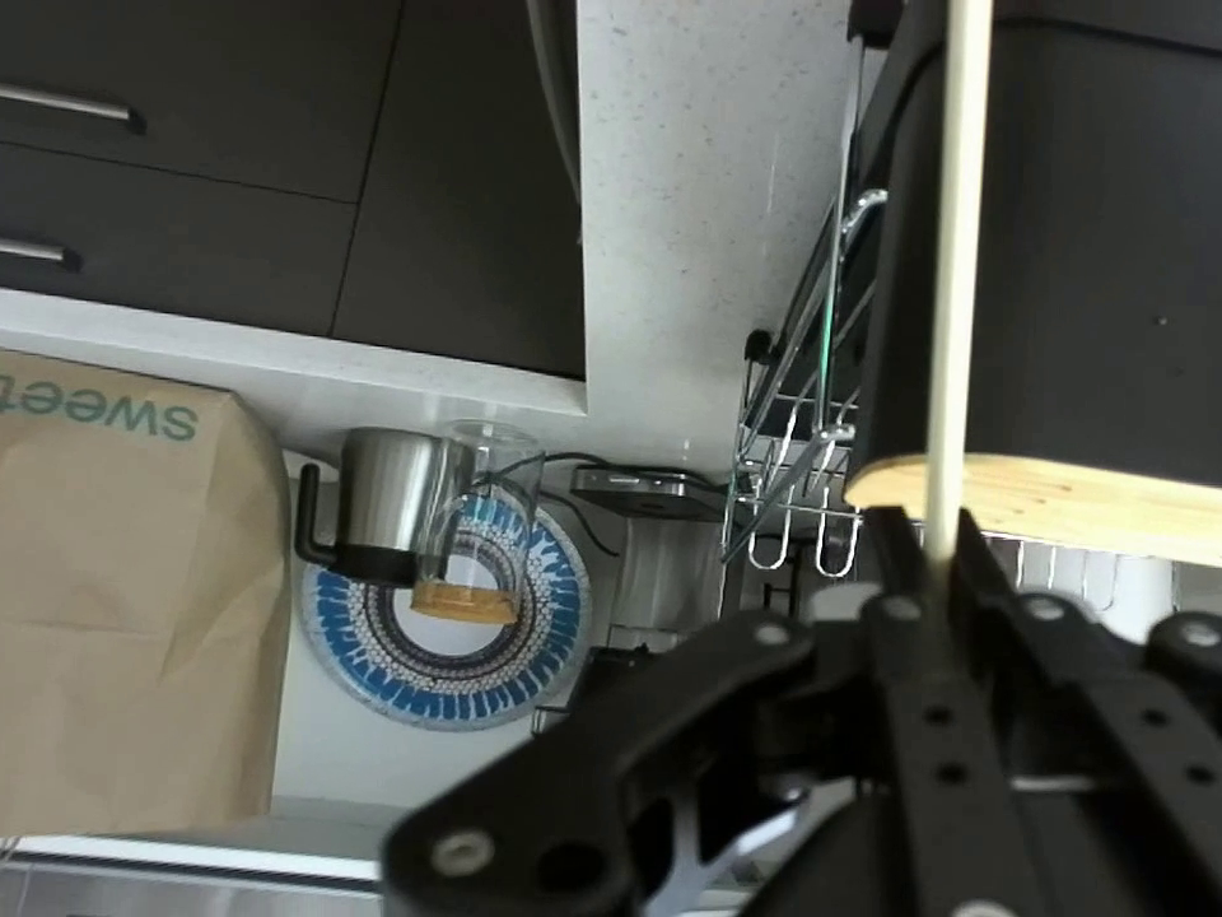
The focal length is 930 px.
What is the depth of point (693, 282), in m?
0.599
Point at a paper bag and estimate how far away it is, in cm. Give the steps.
Location: (107, 594)
Opposite edges: (106, 371), (106, 831)
Apparent span = 831 - 371 = 460 px
Actual span: about 48.0 cm
Depth = focal length * actual span / apparent span = 930 * 48.0 / 460 = 97.0 cm
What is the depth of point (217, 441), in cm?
103.2
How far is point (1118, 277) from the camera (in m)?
0.198
